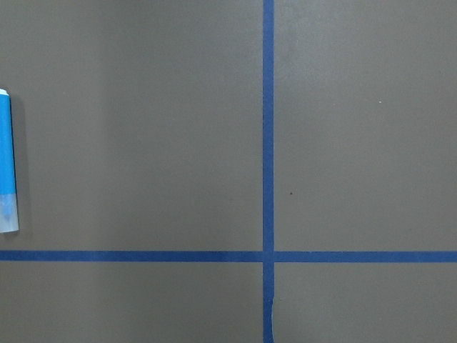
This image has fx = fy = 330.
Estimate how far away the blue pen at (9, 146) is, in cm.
30.8
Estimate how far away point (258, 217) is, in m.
0.30
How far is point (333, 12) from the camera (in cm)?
30.2
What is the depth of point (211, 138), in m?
0.30
